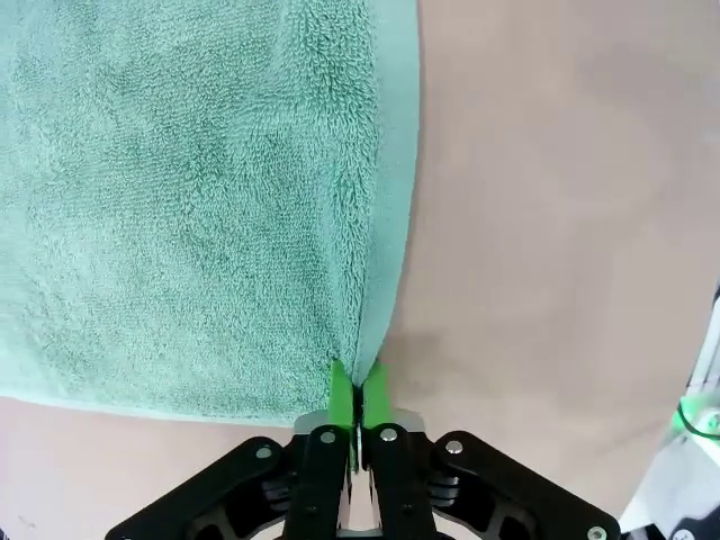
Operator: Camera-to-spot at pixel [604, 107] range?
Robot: It's roughly 12.0 centimeters from the lens.
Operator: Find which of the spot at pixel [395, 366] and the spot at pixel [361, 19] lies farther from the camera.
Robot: The spot at pixel [395, 366] is more distant.
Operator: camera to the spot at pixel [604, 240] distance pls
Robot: It's 13.7 centimeters away.
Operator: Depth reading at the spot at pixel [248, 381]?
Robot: 16.3 centimeters from the camera.
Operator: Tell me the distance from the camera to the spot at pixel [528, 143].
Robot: Maybe 12.7 centimeters.
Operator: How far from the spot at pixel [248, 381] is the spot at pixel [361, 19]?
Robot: My estimate is 14.3 centimeters.
